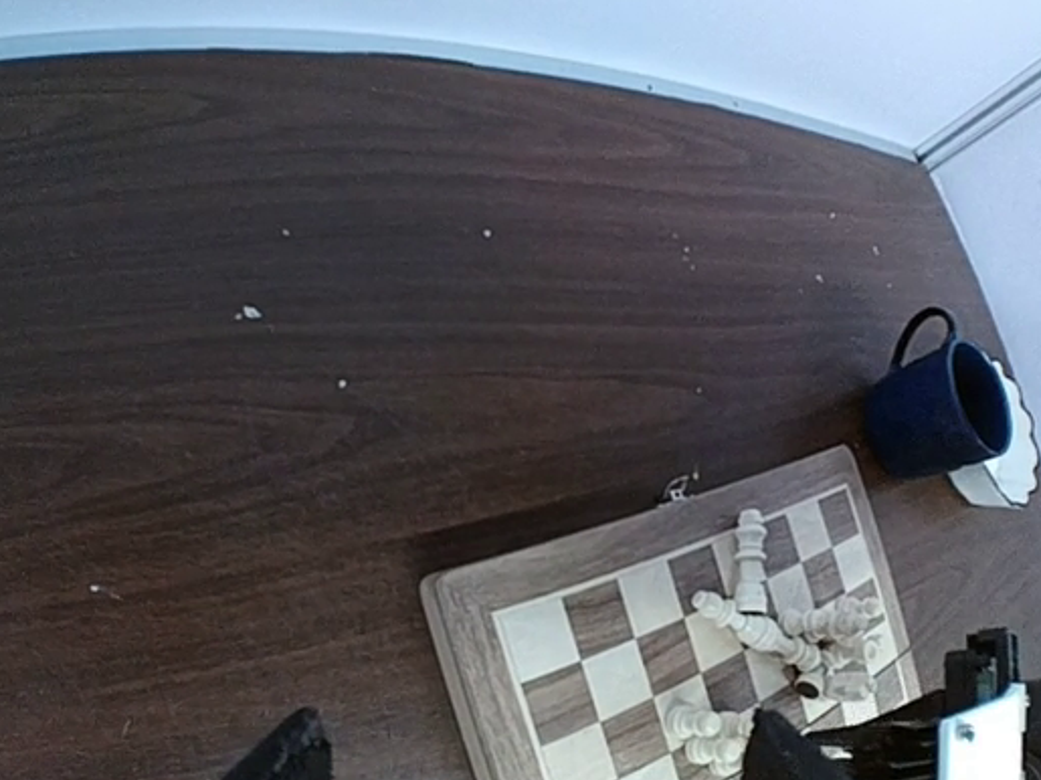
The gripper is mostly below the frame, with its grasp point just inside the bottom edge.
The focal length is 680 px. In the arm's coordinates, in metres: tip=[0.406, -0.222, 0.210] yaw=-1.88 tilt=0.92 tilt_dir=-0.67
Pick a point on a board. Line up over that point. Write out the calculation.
Board: at (569, 639)
Spot straight below the gripper: (335, 699)
Error right in the image ~ 0.097 m
Error up in the image ~ 0.031 m
Image right, in the arm's axes = (cos(yaw), sin(yaw)) = (cos(-1.88), sin(-1.88)) = (-0.304, -0.953)
Image up, in the arm's axes = (-sin(yaw), cos(yaw)) = (0.953, -0.304)
Move = error right * image right + error up * image up = 0.097 * (-0.304, -0.953) + 0.031 * (0.953, -0.304) = (0.000, -0.102) m
Goal = tip + move = (0.406, -0.222) + (0.000, -0.102) = (0.406, -0.324) m
Distance to move = sqrt(0.000**2 + (-0.102)**2) = 0.102 m
Lined up before the move (within 0.02 m)? 0.102 >= 0.02, so no
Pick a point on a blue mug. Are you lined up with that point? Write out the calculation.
Blue mug: at (938, 417)
Spot straight below the gripper: (335, 699)
Error right in the image ~ 0.358 m
Error up in the image ~ 0.164 m
Image right, in the arm's axes = (cos(yaw), sin(yaw)) = (cos(-1.88), sin(-1.88)) = (-0.304, -0.953)
Image up, in the arm's axes = (-sin(yaw), cos(yaw)) = (0.953, -0.304)
Move = error right * image right + error up * image up = 0.358 * (-0.304, -0.953) + 0.164 * (0.953, -0.304) = (0.047, -0.391) m
Goal = tip + move = (0.406, -0.222) + (0.047, -0.391) = (0.453, -0.613) m
Distance to move = sqrt(0.047**2 + (-0.391)**2) = 0.394 m
Lined up (within 0.02 m)? 0.394 >= 0.02, so no
